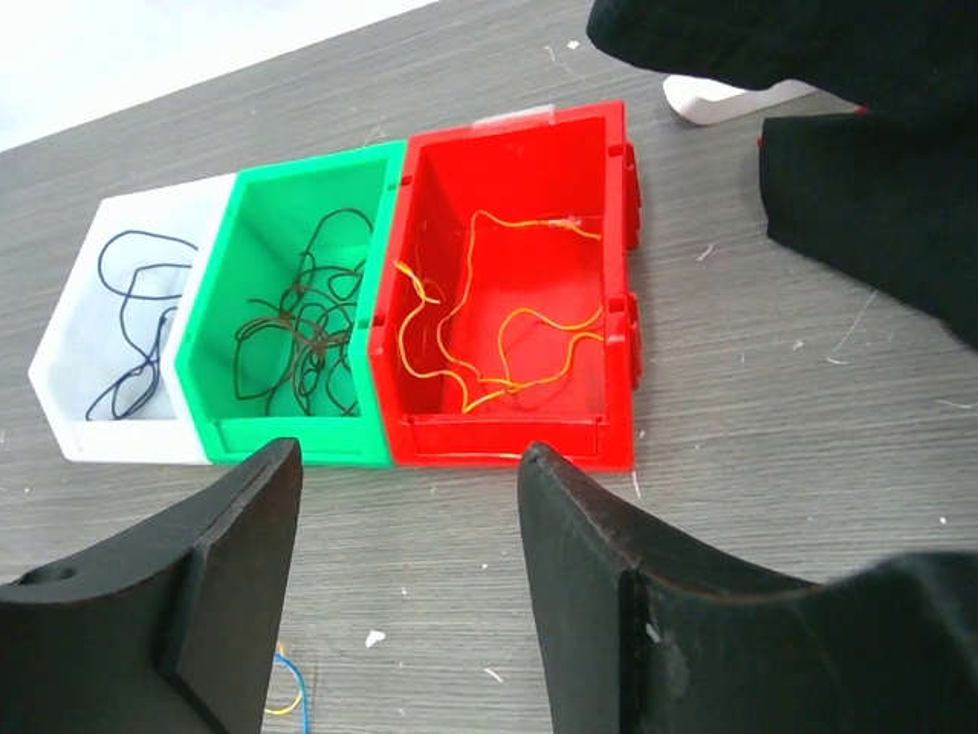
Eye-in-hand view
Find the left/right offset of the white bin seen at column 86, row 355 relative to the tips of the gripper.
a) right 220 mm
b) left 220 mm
b
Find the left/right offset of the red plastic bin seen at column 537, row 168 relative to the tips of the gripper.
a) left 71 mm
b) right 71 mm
b
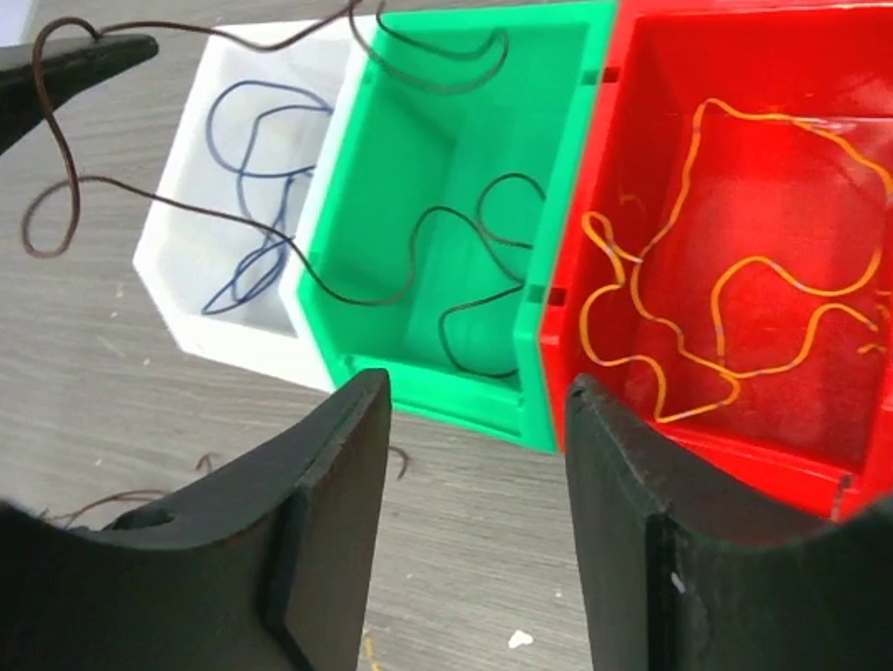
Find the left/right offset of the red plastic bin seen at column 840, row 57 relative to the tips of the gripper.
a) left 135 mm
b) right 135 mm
b
